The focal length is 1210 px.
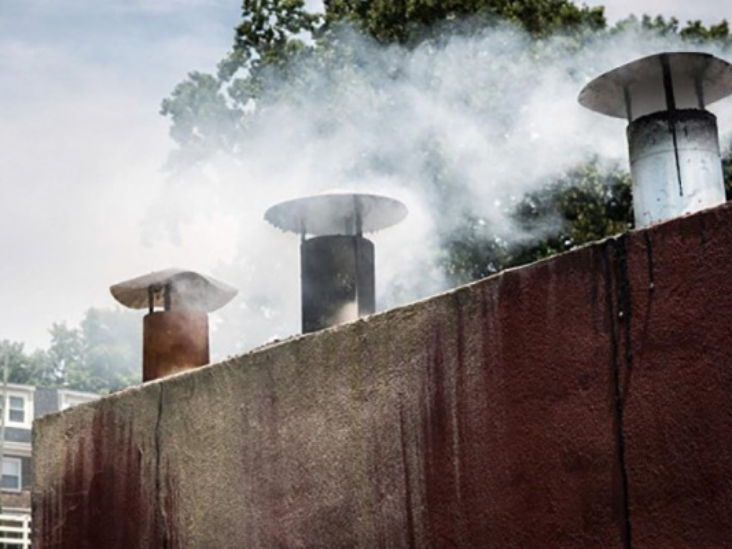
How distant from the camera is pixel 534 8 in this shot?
14.3m

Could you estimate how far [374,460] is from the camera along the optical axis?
4.10m

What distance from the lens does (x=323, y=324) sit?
541 centimetres

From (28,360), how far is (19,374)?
869 mm

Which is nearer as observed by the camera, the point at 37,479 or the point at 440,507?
the point at 440,507

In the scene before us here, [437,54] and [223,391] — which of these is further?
[437,54]

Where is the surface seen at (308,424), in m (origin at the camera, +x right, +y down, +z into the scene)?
(-0.21, 0.55, 4.39)

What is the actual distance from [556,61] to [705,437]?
9.93 metres

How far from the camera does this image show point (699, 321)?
3089mm

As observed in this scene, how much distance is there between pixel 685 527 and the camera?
3.04 meters

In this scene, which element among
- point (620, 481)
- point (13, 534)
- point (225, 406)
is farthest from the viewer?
point (13, 534)

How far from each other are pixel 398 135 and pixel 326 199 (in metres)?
6.39

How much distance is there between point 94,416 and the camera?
5743 mm

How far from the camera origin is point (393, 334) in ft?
13.4

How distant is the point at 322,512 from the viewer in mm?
4271

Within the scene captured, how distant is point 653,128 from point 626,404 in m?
1.44

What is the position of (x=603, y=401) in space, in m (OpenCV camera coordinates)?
(0.65, 0.35, 3.31)

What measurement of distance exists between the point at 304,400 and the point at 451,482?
2.74 feet

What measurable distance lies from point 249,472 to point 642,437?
74.8 inches

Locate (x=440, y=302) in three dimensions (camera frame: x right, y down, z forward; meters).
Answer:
(0.24, 0.09, 3.91)

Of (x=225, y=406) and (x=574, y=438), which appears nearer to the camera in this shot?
(x=574, y=438)

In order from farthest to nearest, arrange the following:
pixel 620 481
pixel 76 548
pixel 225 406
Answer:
pixel 76 548 > pixel 225 406 > pixel 620 481

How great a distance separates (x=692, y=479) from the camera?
305 cm
